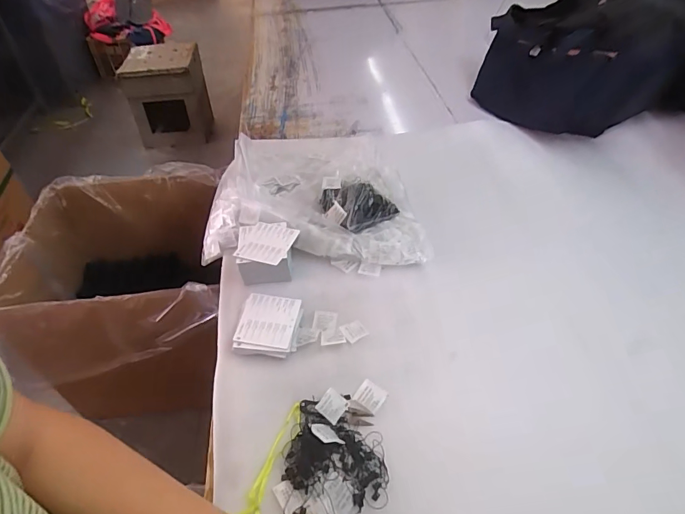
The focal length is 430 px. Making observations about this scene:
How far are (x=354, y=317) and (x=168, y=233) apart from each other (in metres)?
1.000

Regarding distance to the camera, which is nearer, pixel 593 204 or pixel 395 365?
pixel 395 365

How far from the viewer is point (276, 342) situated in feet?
2.188

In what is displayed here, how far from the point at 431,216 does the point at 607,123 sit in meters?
0.455

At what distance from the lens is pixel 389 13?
1.917 metres

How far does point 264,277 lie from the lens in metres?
0.767

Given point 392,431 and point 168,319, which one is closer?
point 392,431

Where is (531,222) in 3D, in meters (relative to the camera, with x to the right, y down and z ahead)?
(0.460, -0.085, 1.105)

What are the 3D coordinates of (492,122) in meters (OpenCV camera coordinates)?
(0.385, -0.350, 1.159)

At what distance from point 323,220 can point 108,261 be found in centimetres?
106.5

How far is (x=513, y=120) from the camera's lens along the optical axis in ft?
3.873

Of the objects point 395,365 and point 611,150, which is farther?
point 611,150

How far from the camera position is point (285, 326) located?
0.697 metres

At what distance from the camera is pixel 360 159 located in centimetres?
96.4

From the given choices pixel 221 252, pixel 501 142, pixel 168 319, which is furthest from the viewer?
pixel 501 142

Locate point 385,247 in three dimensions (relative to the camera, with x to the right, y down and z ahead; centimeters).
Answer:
(7.9, -1.7, 82.3)

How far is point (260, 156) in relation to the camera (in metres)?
1.105

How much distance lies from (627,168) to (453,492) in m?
0.870

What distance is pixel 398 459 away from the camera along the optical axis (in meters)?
0.586

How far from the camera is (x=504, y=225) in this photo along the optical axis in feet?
3.663

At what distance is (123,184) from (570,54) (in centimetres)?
131.4

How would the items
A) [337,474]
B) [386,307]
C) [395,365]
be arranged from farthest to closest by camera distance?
[386,307] → [395,365] → [337,474]

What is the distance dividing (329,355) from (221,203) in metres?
0.397
